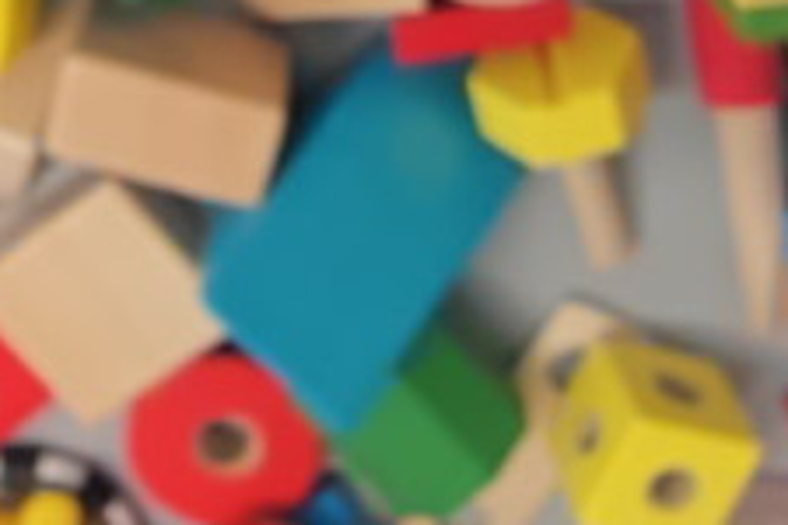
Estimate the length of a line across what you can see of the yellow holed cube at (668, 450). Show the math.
Real size: about 4.3 cm
Opposite edges: (561, 415), (751, 478)
Size in pixels = sqrt((751 - 561)^2 + (478 - 415)^2) = 200 px
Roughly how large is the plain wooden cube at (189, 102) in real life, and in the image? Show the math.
Real size: about 4.5 cm
Opposite edges: (59, 70), (284, 126)
Size in pixels = sqrt((284 - 59)^2 + (126 - 70)^2) = 232 px
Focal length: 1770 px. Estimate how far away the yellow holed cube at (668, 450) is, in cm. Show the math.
Distance from the camera = focal length * real size / size in pixels = 1770 * 4.3 / 200 = 38.1 cm
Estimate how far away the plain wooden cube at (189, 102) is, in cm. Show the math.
Distance from the camera = focal length * real size / size in pixels = 1770 * 4.5 / 232 = 34.3 cm
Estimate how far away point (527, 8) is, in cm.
34.5
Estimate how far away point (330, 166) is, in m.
0.359
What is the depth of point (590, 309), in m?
0.405
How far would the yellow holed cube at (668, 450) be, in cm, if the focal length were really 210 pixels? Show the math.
Distance from the camera = focal length * real size / size in pixels = 210 * 4.3 / 200 = 4.5 cm
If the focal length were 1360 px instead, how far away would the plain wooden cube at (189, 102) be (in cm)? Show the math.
Distance from the camera = focal length * real size / size in pixels = 1360 * 4.5 / 232 = 26.4 cm
